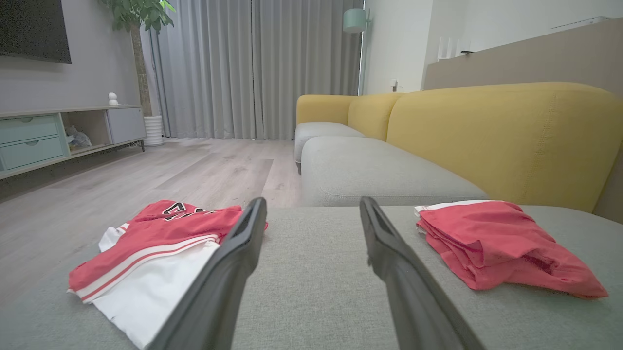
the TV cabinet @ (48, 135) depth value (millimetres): 1505
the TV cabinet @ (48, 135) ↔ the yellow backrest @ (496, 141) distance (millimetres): 2493
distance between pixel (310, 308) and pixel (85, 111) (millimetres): 2745
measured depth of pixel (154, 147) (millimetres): 2852
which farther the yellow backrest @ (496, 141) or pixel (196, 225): yellow backrest @ (496, 141)
